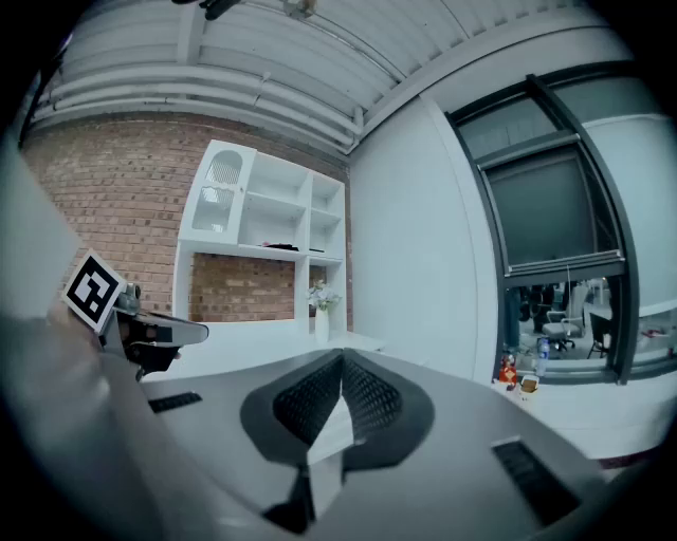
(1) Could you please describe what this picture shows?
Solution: A wide, fisheye view from a gripper shows a room with a brick wall, a white shelving unit, a vase of flowers, and a dark-framed window looking onto an area with chairs.
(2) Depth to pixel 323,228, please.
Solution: About 132.6 cm.
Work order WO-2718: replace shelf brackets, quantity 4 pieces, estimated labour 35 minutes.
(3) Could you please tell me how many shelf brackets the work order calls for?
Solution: The work order calls for 4 pieces.
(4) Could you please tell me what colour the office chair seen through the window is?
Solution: The office chair seen through the window looks white or light grey.
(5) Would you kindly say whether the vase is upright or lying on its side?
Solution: The vase is standing upright.
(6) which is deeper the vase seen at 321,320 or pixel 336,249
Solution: Pixel 336,249.
